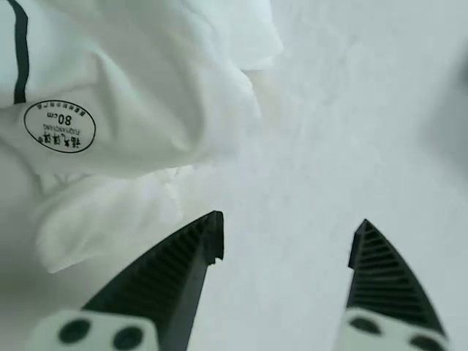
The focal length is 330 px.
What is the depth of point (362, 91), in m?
0.184
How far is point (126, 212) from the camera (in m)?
0.184
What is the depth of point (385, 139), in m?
0.190
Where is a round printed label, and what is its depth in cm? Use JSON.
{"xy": [61, 126], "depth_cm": 17.0}
